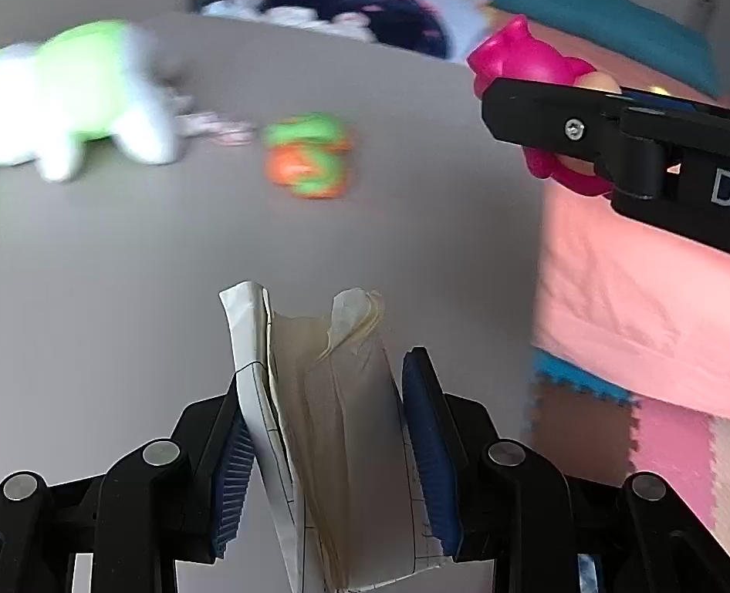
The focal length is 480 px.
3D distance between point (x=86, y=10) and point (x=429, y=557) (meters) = 0.564
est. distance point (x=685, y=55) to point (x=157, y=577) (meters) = 2.218
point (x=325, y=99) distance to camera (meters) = 0.369
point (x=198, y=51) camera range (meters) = 0.420
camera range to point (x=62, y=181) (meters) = 0.266
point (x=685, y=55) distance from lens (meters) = 1.462
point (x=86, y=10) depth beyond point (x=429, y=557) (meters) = 0.277
